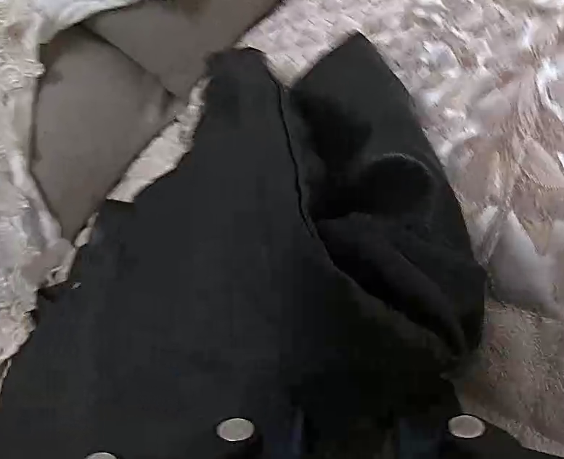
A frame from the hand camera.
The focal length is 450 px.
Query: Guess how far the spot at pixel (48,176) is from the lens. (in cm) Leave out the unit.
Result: 44.0
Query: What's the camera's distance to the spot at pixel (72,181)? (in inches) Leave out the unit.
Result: 17.9
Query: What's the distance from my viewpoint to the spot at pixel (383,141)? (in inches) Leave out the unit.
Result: 5.7
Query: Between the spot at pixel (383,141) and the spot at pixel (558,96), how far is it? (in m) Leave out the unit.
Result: 0.061
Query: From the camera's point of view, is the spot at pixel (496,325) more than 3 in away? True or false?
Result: true
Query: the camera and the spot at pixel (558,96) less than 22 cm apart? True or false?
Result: true
